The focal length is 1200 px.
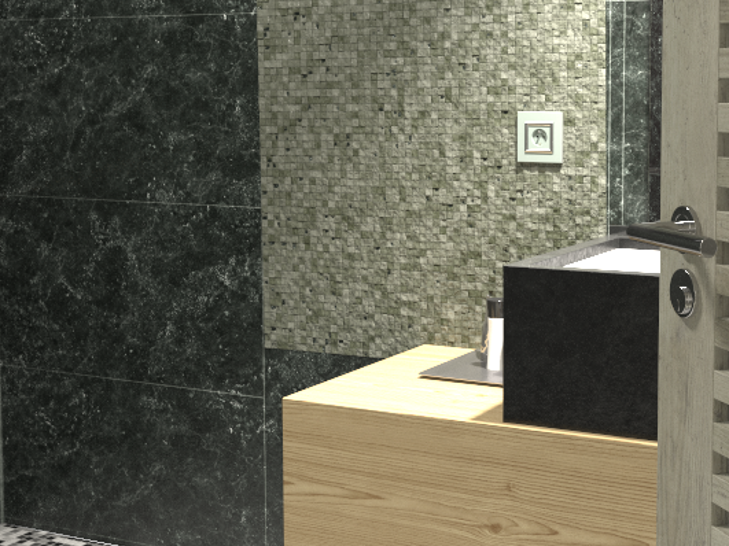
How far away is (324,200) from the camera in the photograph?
3.37m

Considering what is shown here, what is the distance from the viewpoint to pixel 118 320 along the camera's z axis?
12.5 feet

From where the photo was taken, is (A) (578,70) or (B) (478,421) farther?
(A) (578,70)

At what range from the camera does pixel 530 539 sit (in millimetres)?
2435

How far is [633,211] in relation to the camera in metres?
2.89

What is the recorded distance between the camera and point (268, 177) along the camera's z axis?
3454 millimetres

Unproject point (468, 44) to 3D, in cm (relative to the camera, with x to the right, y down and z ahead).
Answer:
(27, -59, 307)

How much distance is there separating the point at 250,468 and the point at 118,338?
0.59m

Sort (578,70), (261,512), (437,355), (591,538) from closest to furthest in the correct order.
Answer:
1. (591,538)
2. (578,70)
3. (437,355)
4. (261,512)

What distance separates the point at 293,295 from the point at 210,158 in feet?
1.55

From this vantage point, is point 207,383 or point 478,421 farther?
point 207,383

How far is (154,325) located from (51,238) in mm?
469

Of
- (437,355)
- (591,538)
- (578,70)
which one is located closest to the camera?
(591,538)

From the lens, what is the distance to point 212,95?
3.52m

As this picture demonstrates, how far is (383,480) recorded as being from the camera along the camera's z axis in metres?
2.60

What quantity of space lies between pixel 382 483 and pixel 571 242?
803 millimetres

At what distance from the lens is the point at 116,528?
3926 mm

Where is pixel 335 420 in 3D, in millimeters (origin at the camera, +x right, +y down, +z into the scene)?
(-58, 316, 2649)

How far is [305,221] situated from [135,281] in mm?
650

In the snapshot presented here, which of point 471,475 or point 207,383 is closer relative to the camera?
point 471,475

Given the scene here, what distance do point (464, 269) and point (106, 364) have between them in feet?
4.23

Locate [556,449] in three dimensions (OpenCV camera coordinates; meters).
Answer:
(0.38, 0.35, 2.38)

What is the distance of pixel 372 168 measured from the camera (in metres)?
3.27
